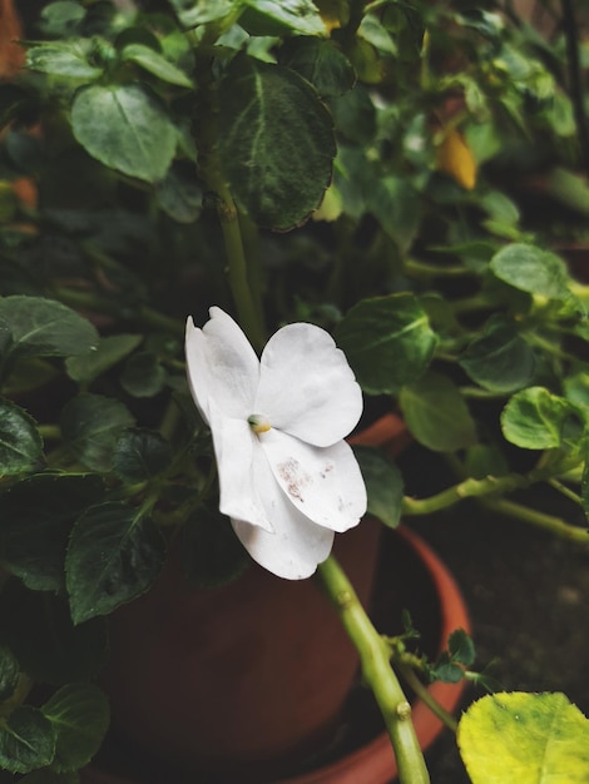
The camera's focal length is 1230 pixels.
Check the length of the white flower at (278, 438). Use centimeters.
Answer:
5.0 cm
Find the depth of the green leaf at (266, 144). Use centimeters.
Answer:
21.7 cm
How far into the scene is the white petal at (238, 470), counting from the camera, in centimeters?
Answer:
20.3 cm
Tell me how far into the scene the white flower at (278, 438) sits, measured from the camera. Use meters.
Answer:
0.224 m
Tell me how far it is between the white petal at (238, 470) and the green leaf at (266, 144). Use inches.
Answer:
2.3 in
